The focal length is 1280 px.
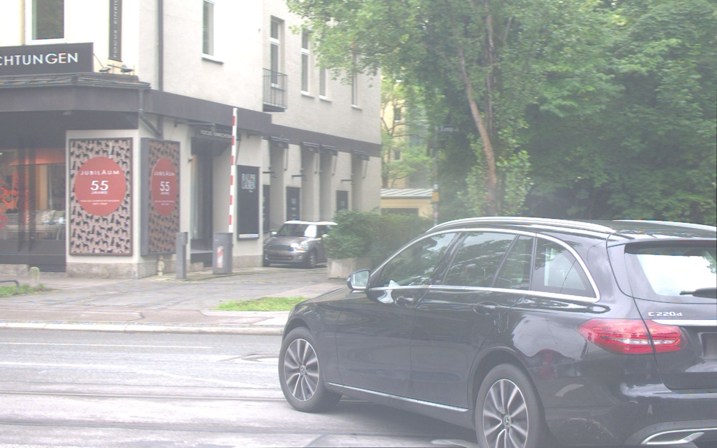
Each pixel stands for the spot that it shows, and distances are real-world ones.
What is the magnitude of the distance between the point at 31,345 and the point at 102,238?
1500 centimetres

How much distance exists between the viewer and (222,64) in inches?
1337

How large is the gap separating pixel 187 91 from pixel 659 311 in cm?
2659

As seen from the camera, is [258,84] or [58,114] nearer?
[58,114]

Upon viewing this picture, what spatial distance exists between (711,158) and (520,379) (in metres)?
20.4

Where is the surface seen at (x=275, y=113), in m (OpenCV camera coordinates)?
(-2.30, -3.00, 36.48)

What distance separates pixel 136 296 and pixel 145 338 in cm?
723

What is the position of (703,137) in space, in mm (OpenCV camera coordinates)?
(6920, -1627, 25477)

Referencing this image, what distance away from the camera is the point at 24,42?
103ft

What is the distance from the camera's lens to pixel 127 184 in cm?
3026

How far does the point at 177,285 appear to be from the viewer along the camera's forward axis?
2806 cm

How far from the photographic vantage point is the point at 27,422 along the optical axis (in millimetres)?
9424

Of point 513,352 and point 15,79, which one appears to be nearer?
point 513,352

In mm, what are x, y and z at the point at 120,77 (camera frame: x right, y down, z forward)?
(-5596, -3362, 30379)

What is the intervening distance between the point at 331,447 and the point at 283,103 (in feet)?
107

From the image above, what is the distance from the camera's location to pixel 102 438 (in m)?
8.76

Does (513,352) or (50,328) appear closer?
(513,352)

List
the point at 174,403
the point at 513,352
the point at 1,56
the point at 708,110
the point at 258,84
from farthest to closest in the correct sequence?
the point at 258,84
the point at 1,56
the point at 708,110
the point at 174,403
the point at 513,352

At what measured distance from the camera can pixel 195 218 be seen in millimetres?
32446

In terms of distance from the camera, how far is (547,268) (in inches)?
286

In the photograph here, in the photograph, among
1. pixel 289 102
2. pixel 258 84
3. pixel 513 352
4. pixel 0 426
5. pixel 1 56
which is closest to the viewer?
pixel 513 352

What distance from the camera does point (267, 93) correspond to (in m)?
36.7

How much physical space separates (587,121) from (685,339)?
74.4ft
